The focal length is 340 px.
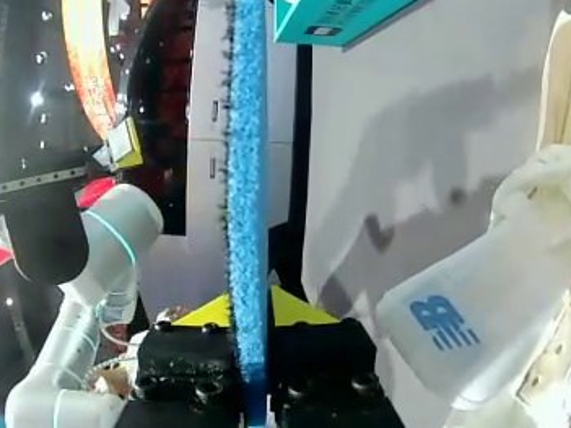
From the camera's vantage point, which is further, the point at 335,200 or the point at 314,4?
the point at 335,200

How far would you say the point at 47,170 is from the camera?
0.714ft

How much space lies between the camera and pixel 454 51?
0.292 m

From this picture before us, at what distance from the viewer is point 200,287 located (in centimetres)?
278.9

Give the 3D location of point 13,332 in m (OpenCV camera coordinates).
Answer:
(-5.113, 2.563, 4.873)

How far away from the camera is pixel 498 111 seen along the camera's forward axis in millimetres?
244

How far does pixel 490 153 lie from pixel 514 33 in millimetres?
106

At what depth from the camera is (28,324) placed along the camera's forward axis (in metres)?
5.332

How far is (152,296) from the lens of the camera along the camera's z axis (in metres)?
2.804

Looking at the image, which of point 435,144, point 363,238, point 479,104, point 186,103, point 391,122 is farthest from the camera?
point 186,103

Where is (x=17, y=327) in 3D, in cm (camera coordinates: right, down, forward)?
(-509.8, 247.9, 497.7)

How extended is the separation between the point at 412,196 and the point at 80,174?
1.180 feet

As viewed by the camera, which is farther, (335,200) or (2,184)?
(335,200)

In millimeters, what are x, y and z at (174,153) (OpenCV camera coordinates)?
(-865, -462, 2574)

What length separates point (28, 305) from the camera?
17.533 feet

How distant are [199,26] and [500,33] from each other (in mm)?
2543

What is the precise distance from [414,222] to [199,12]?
2523 millimetres

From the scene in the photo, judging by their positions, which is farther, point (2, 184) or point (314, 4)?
point (314, 4)

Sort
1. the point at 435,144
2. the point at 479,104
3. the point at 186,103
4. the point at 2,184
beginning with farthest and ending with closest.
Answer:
1. the point at 186,103
2. the point at 435,144
3. the point at 479,104
4. the point at 2,184

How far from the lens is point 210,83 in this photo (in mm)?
2396

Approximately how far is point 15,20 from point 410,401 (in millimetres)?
7194

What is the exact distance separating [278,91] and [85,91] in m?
4.993

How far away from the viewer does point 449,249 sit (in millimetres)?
329
